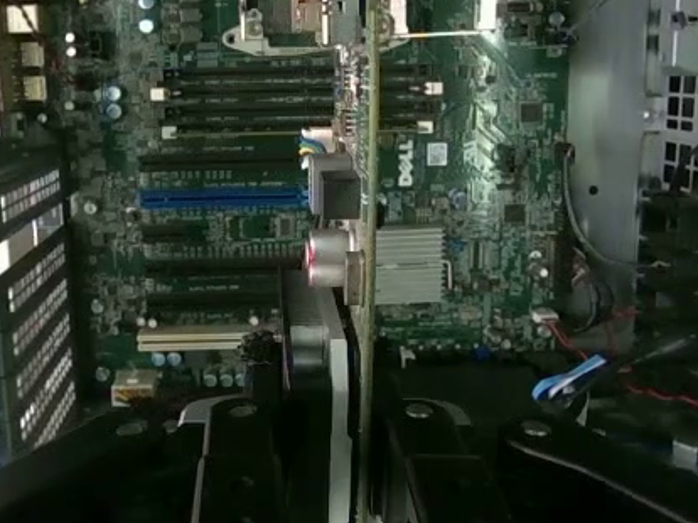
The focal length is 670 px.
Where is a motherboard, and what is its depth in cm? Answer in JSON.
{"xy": [189, 127], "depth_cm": 36.6}
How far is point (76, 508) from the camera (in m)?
0.088
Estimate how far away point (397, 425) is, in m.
0.105
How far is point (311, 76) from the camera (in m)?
0.367
